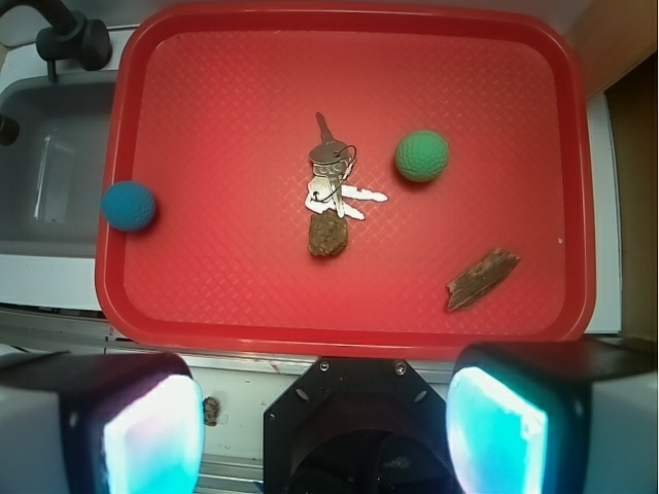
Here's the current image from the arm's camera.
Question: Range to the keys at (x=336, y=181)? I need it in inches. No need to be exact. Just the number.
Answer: 12

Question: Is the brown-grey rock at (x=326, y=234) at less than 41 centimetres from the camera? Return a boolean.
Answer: true

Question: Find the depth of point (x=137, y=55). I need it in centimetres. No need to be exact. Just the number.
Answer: 31

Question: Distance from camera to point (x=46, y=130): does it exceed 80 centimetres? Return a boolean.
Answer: false

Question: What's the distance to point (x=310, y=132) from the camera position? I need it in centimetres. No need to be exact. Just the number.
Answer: 31

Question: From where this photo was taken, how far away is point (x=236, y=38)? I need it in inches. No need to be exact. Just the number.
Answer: 12

